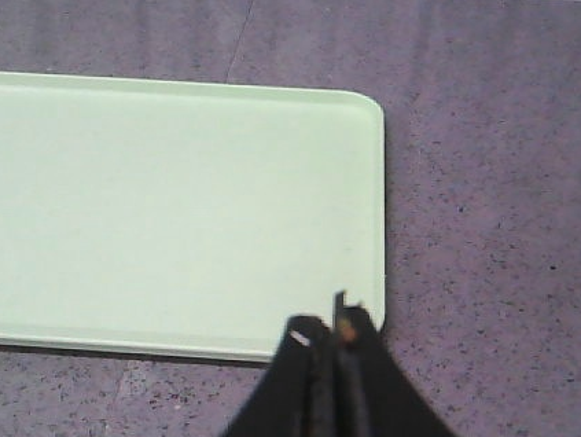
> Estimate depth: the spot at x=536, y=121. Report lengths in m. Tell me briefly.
0.528 m or so.
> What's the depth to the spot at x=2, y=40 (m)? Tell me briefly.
Close to 0.634 m.
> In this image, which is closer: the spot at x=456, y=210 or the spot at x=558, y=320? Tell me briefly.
Looks like the spot at x=558, y=320.
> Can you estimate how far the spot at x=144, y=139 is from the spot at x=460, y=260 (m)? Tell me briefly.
Roughly 0.246 m.
